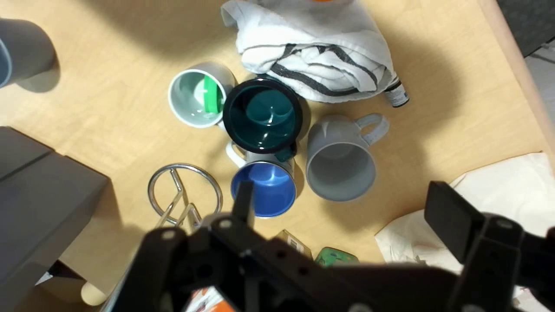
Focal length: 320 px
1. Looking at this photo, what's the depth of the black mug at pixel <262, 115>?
Around 479 millimeters.
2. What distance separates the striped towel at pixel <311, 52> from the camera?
Around 374 millimeters.
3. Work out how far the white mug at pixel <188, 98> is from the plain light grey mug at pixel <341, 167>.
Around 248 millimeters.
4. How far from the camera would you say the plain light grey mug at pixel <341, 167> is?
Around 488 millimeters.
